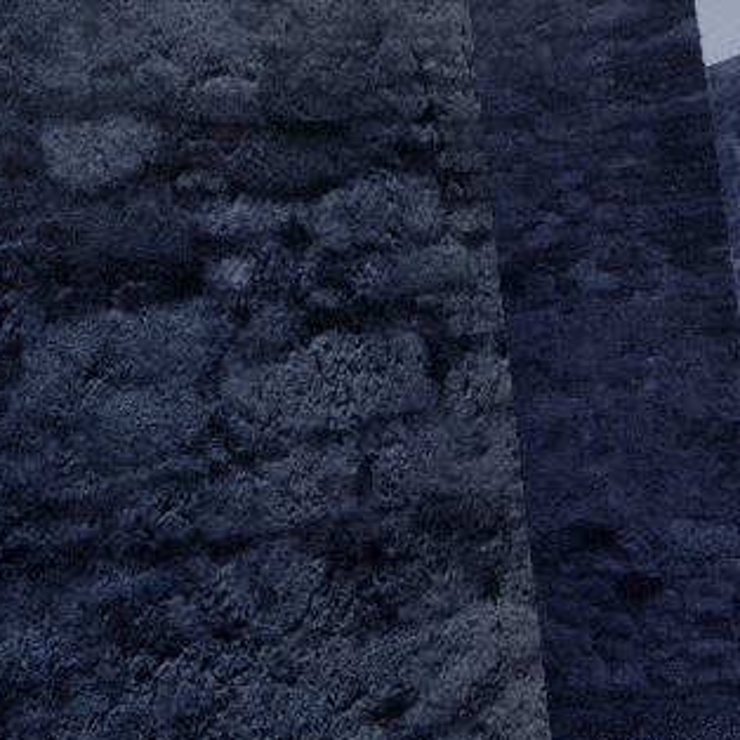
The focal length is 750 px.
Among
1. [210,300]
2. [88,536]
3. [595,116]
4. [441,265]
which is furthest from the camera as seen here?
[595,116]

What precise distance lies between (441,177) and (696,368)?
353 centimetres

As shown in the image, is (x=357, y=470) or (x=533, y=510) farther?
(x=533, y=510)

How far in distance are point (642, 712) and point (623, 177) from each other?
322 centimetres

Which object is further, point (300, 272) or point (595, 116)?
point (595, 116)

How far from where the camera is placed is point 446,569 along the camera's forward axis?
1776mm

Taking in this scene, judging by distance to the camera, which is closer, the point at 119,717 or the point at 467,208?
the point at 119,717

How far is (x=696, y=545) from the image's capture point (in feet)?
16.1

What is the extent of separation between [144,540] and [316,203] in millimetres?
756

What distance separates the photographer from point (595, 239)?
189 inches

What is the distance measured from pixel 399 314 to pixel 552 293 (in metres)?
3.33

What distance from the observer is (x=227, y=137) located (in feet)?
4.75

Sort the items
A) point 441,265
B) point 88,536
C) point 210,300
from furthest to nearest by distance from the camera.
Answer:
point 441,265
point 210,300
point 88,536

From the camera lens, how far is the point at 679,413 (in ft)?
15.9

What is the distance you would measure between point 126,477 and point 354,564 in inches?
21.2

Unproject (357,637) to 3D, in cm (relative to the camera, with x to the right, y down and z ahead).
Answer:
(-4, 55, 165)

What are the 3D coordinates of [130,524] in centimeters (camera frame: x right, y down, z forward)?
(-45, 28, 138)

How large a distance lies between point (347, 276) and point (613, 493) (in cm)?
374

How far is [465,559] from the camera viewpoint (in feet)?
5.92

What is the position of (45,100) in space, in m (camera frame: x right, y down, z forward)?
(-0.59, -0.49, 1.25)

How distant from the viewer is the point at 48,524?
1.30 metres

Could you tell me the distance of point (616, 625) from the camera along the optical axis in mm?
5015

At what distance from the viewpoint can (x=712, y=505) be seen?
4.88 meters
